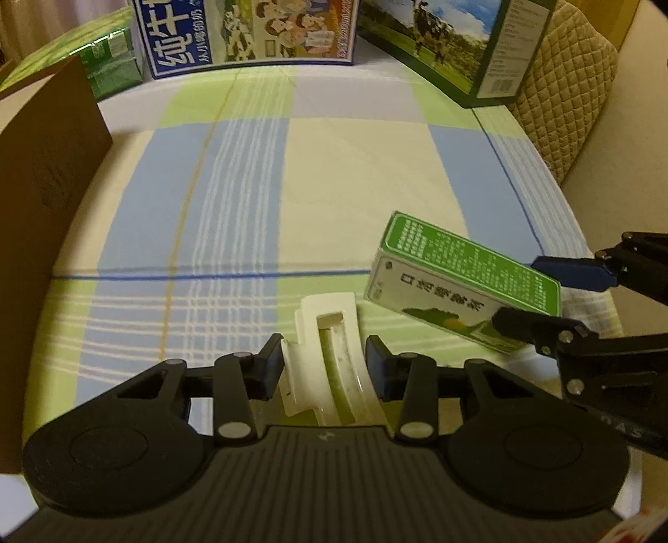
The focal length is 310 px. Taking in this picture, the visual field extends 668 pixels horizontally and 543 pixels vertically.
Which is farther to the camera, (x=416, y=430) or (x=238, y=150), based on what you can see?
(x=238, y=150)

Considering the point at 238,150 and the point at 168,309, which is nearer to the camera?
the point at 168,309

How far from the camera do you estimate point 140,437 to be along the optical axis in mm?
51

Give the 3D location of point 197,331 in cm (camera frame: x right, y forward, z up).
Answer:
(-8.3, 18.1, -4.1)

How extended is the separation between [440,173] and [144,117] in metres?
0.328

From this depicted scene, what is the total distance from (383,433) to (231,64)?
1.417 ft

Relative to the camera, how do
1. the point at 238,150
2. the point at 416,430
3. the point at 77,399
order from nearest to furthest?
1. the point at 416,430
2. the point at 77,399
3. the point at 238,150

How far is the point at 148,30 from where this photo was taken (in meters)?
0.255

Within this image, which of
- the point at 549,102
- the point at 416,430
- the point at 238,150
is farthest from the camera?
the point at 549,102

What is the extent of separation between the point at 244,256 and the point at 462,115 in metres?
0.298

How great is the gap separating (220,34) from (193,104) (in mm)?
106

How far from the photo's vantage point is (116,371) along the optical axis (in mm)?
162

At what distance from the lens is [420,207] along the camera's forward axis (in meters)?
0.240

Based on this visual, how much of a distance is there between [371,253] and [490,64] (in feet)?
0.913

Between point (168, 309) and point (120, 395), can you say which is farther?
point (168, 309)

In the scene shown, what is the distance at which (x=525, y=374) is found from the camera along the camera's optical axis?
176 mm

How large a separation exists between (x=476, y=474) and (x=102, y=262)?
0.856 ft

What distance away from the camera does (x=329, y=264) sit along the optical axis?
0.689ft

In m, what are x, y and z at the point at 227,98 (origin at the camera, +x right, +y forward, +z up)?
(-0.114, 0.301, 0.189)

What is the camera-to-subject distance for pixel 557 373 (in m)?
0.176

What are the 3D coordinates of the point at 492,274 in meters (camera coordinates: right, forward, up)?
(0.089, 0.154, -0.004)

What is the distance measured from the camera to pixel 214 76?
12.91 inches

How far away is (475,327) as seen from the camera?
174mm
